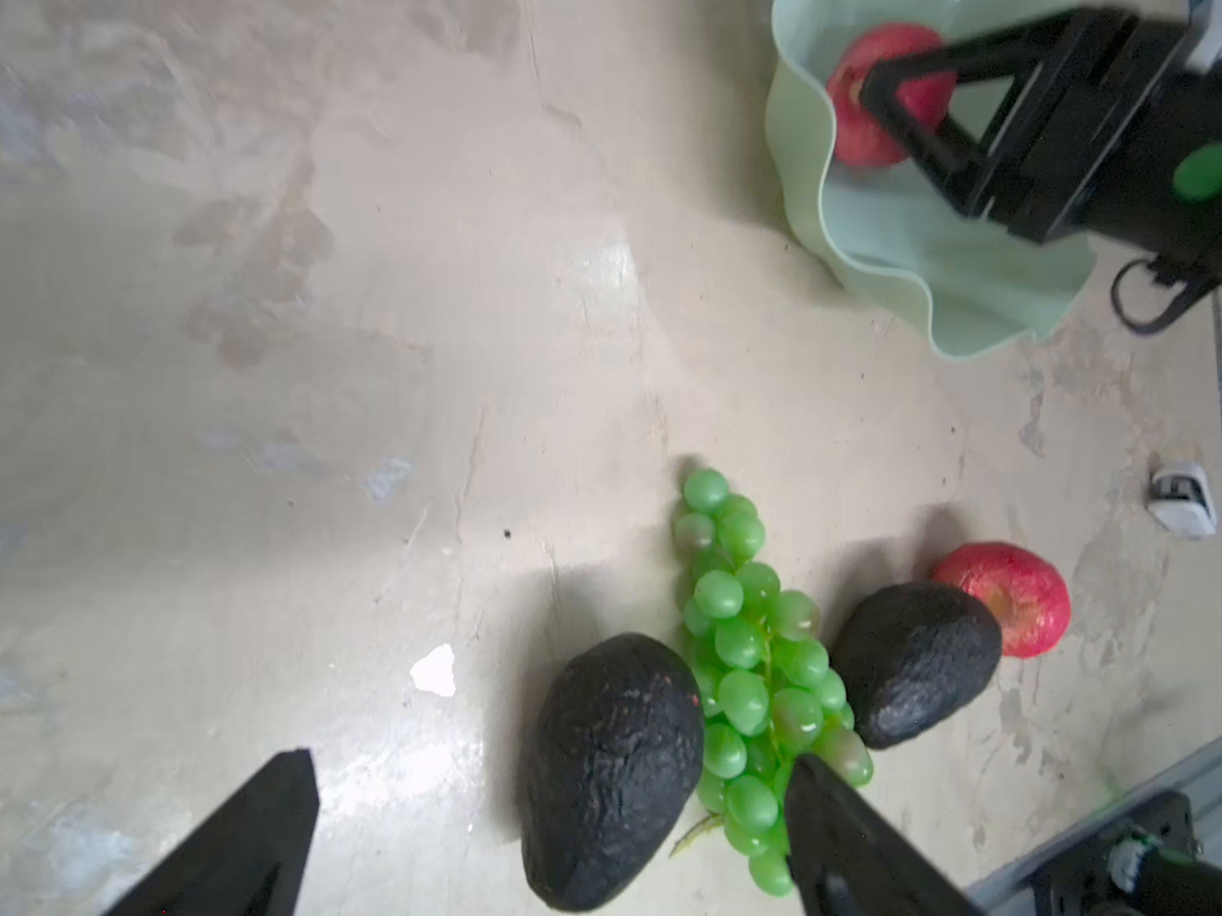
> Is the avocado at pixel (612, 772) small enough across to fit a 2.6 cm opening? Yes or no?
no
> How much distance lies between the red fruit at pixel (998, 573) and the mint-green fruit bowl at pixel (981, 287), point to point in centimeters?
14.3 cm
